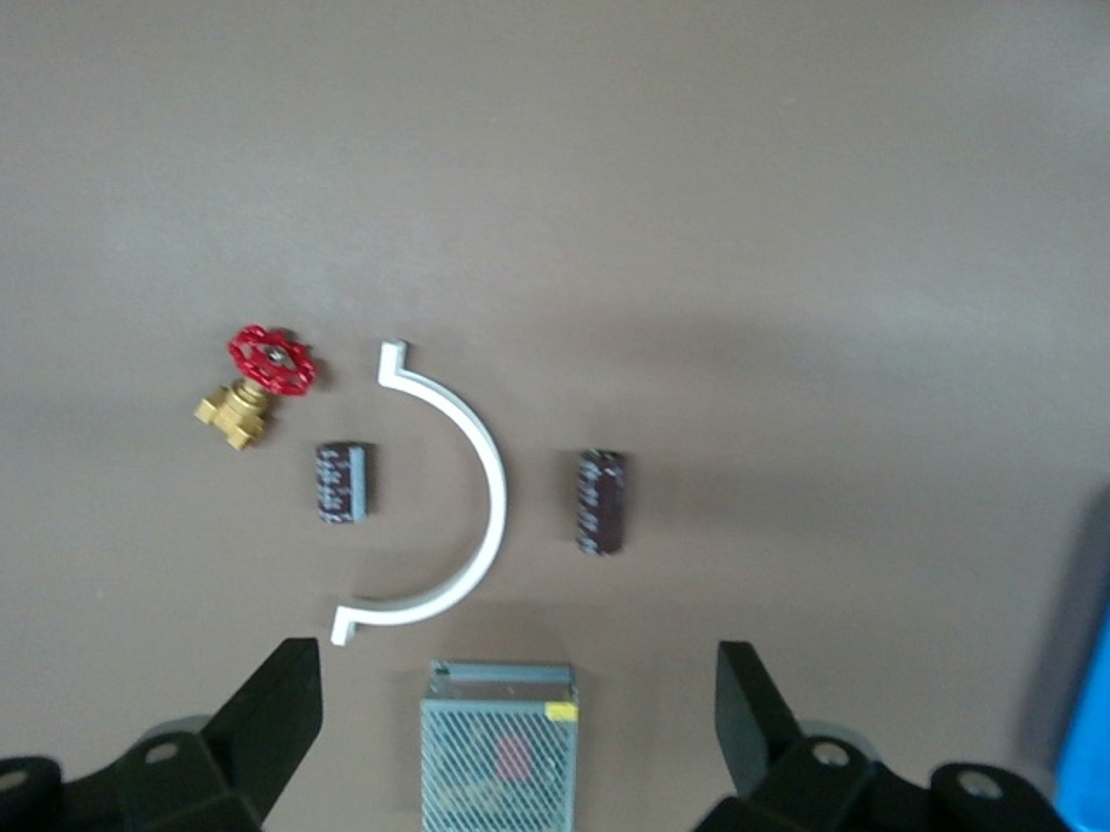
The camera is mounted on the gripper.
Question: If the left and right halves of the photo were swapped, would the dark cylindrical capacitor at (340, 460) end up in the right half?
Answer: Yes.

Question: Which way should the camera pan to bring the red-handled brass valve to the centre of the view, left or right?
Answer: Left.

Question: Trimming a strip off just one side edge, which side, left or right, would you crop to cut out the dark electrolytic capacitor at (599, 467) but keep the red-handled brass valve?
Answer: Right.

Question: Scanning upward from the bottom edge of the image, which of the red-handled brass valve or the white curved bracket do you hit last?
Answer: The red-handled brass valve.

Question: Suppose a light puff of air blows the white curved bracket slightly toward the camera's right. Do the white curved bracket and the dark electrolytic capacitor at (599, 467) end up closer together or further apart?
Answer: Closer together.

